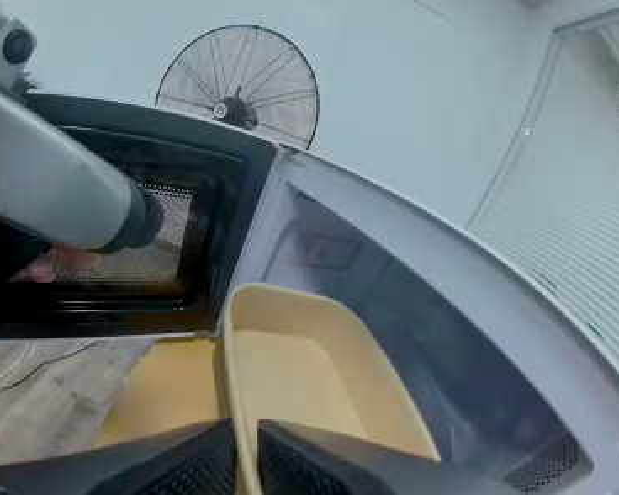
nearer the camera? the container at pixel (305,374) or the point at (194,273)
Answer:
the container at pixel (305,374)
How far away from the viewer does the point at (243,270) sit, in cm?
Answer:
26.9 cm
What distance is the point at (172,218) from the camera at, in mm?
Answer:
218 mm
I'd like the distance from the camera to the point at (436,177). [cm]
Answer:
140.6 cm
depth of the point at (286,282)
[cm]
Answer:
34.1 cm
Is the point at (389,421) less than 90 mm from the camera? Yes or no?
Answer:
no
